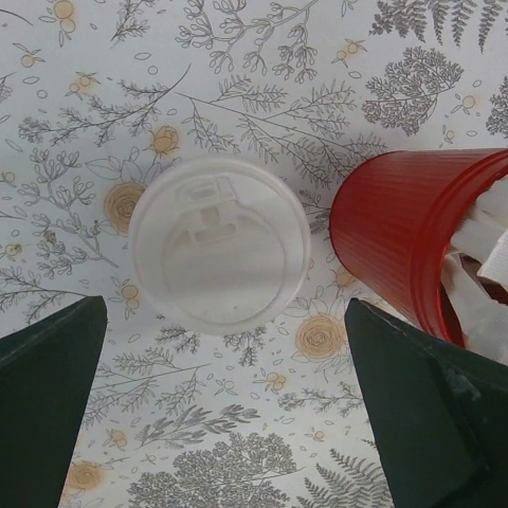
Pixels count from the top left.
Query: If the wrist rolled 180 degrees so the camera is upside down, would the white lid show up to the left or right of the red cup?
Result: right
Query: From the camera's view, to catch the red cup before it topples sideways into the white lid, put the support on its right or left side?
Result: left
